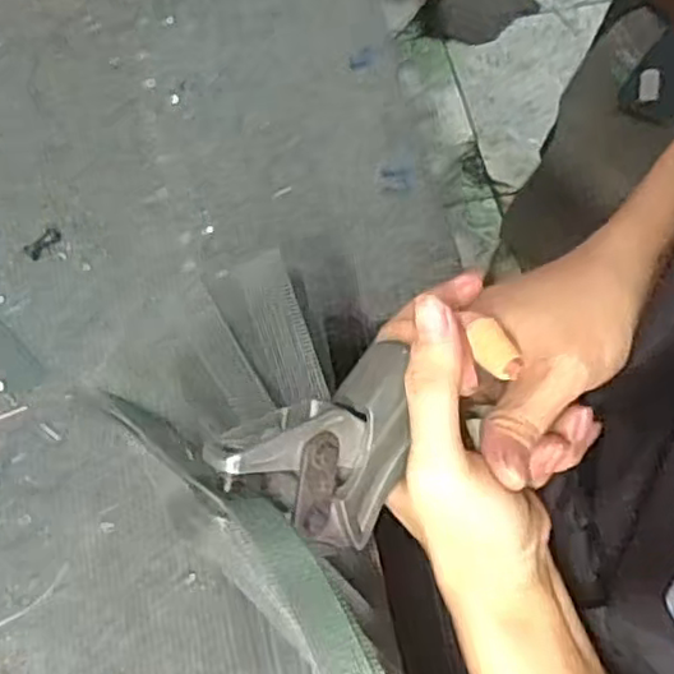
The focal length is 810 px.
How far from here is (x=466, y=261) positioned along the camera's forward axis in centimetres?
167.0

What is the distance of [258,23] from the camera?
1.835ft

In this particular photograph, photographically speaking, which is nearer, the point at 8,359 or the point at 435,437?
the point at 435,437

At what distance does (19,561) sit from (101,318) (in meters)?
0.142

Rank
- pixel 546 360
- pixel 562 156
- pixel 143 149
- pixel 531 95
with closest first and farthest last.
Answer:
pixel 546 360 → pixel 143 149 → pixel 562 156 → pixel 531 95

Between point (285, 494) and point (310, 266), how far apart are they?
244mm

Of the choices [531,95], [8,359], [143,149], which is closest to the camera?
[8,359]

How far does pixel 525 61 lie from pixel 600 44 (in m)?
0.698

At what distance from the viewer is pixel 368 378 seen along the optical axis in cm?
27.8

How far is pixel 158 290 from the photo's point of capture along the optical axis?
1.555 ft

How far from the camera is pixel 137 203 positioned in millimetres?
498

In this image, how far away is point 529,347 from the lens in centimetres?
29.8

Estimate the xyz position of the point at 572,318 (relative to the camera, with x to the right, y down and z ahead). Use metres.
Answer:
(0.084, -0.007, 0.301)

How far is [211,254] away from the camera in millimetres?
488

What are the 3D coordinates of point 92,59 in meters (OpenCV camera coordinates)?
(-0.166, -0.189, 0.534)

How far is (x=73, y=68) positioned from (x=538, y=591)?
0.438 metres

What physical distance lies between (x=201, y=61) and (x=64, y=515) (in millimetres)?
310

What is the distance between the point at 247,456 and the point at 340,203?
28.8cm

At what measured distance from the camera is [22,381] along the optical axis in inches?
17.64

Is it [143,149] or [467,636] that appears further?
[143,149]

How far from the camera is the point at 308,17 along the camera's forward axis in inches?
22.10

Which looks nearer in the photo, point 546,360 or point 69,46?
point 546,360

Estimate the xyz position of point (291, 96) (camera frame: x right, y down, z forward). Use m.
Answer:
(-0.031, -0.158, 0.529)
